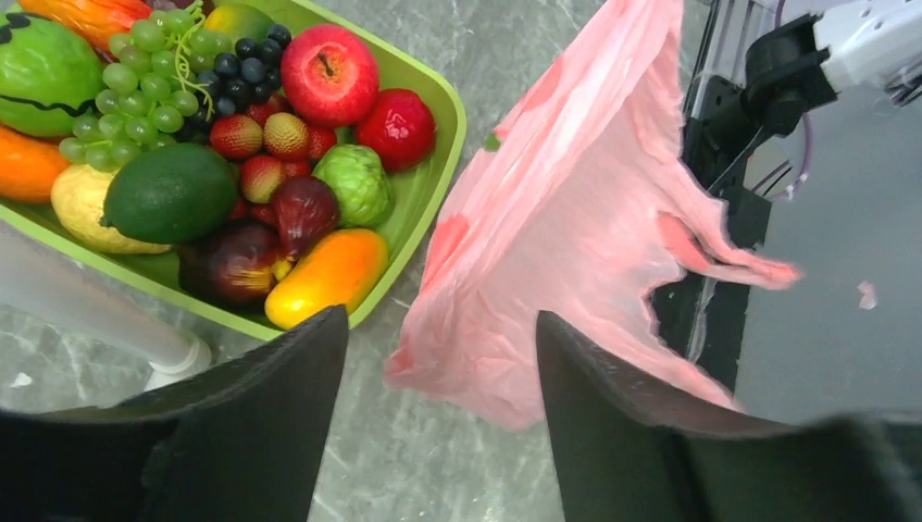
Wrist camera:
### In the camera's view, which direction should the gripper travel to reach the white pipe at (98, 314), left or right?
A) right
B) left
B) left

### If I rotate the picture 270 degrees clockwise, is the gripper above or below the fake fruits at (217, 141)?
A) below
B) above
B) above

